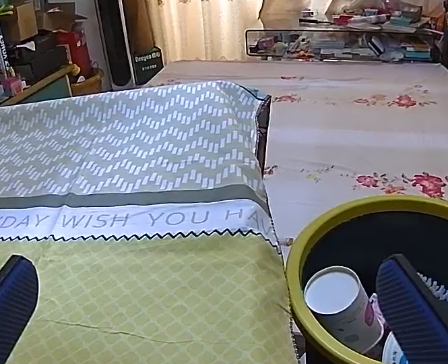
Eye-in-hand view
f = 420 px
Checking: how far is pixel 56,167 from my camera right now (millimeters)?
About 464 mm.

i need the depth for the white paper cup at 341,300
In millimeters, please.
About 344 mm.

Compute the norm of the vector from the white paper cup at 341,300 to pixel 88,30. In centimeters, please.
About 258.9 cm.

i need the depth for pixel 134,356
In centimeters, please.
About 24.9 cm.

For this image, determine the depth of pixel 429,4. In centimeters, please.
About 238.0 cm.

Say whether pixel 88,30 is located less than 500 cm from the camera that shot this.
Yes.

